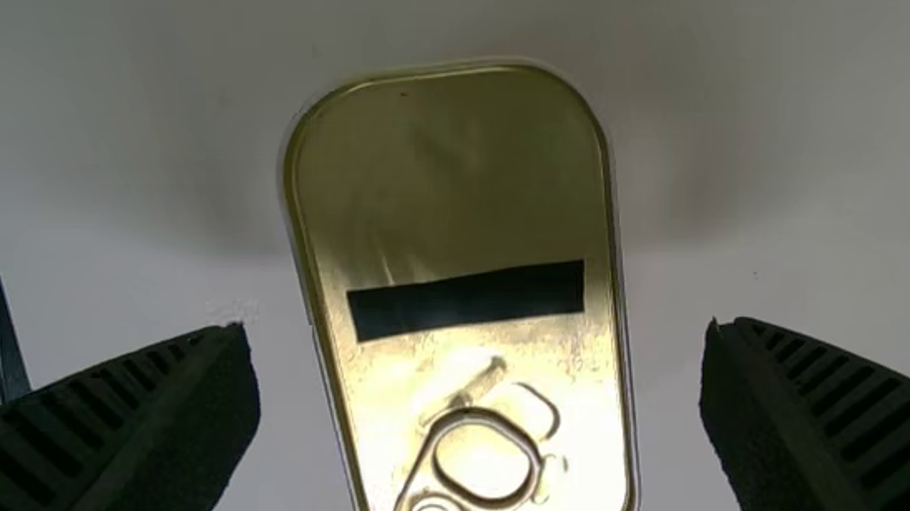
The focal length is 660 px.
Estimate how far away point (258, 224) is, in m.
0.16
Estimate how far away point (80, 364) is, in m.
0.17
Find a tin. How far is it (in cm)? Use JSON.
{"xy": [467, 199], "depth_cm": 11.4}
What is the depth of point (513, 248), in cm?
11.7
